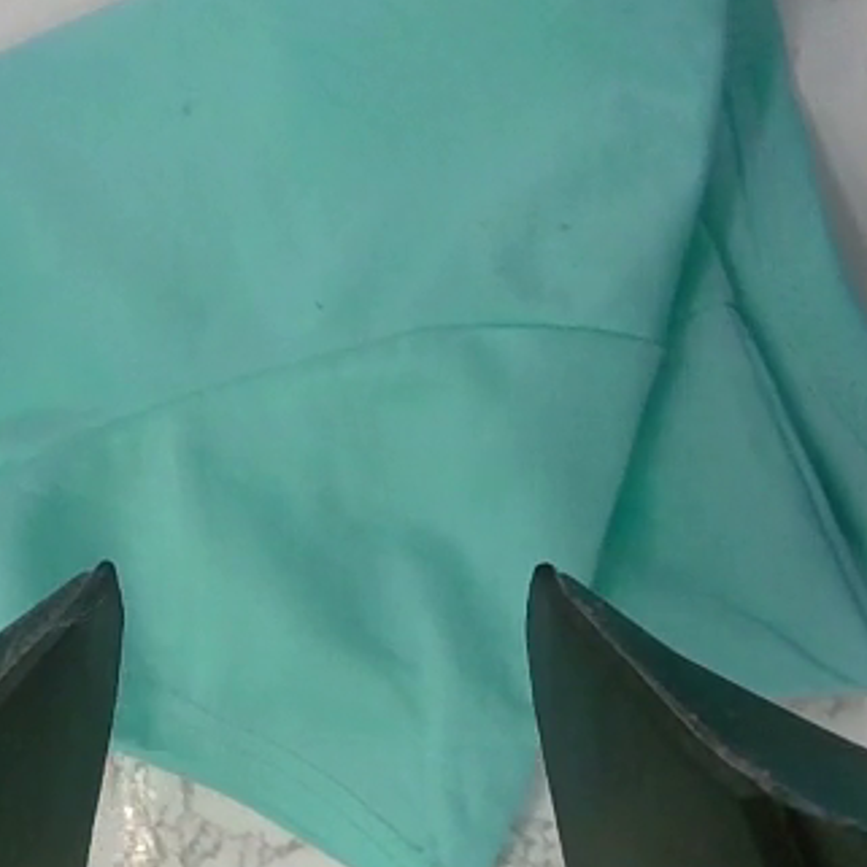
Where's the teal cloth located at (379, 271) relative to the claw, left or right?

My answer: right.

Guess how far the teal cloth is from the lens. Give it in inches.

Its depth is about 10 inches.

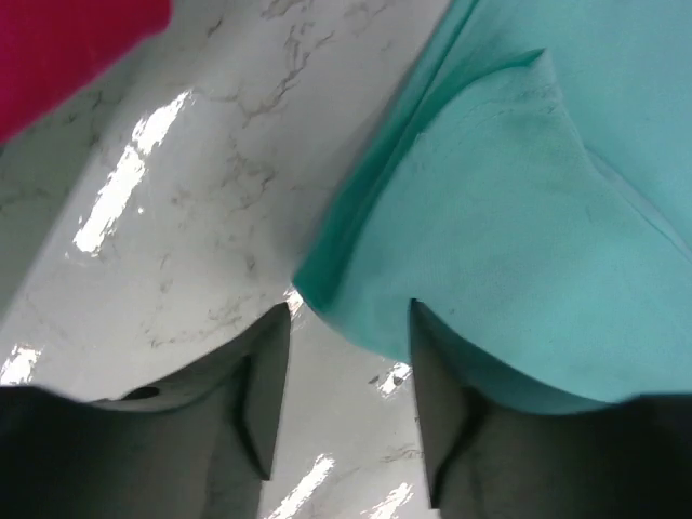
Where's the teal cloth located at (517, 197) relative to the claw, left or right?

My answer: right.

Guess how far the teal cloth is from the lens. Give it in inches.

Its depth is about 7 inches.

